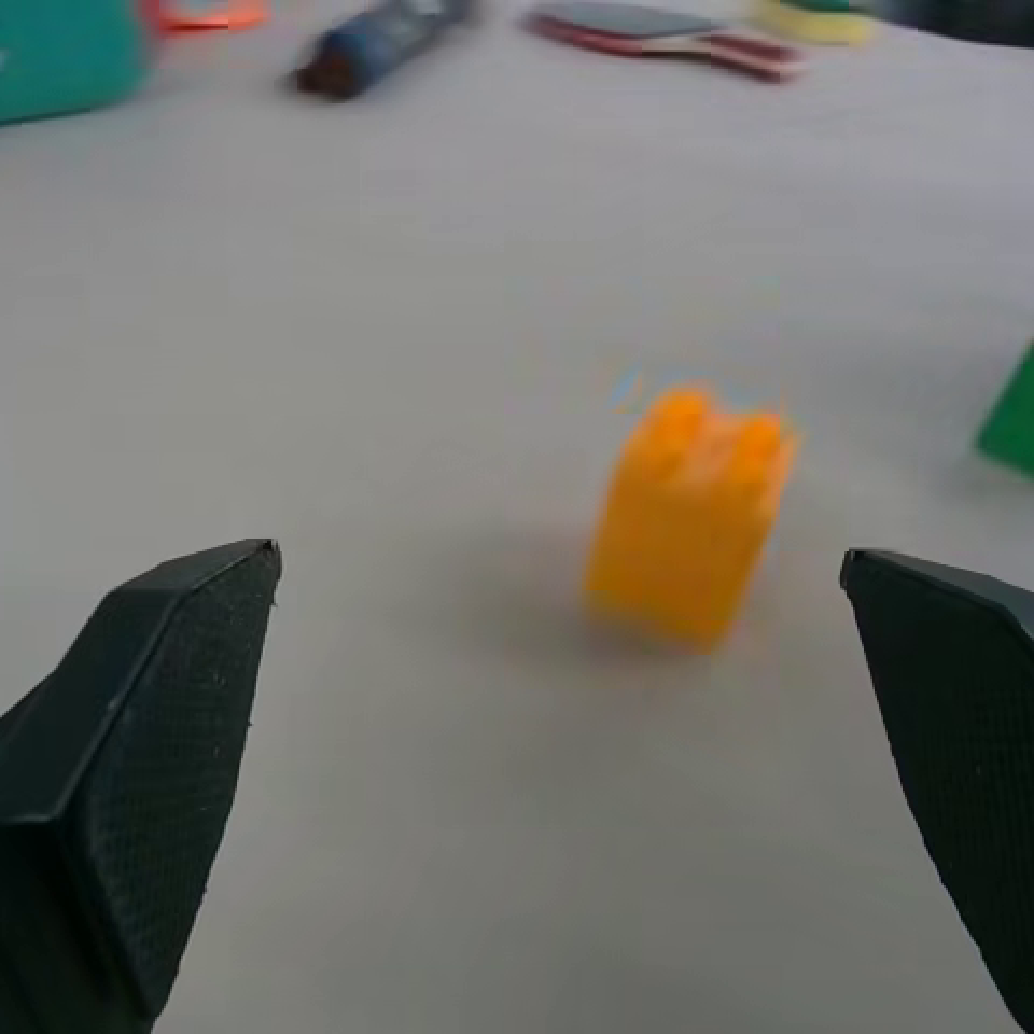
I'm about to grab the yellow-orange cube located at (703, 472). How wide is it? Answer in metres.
Probably around 0.030 metres.

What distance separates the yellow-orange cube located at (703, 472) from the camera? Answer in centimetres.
Around 15.8 centimetres.

